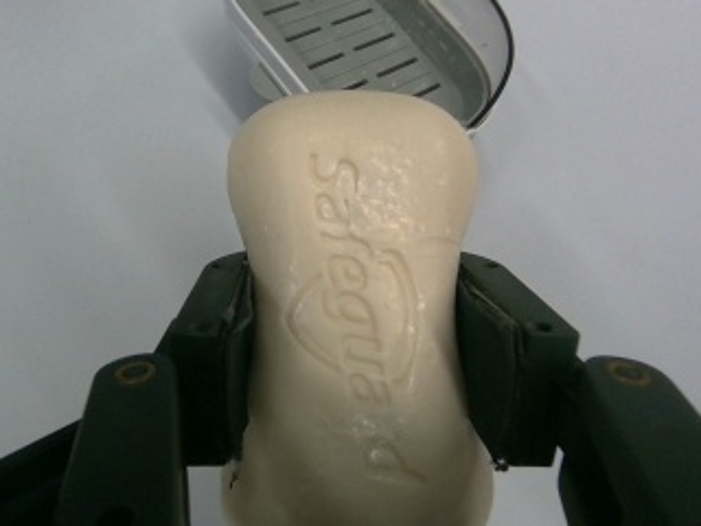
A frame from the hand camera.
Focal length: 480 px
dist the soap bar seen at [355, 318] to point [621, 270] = 0.206 meters.
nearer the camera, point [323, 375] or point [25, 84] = Point [323, 375].
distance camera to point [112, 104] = 0.226 meters.
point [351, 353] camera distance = 0.071 meters.
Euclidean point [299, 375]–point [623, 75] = 0.270 meters.
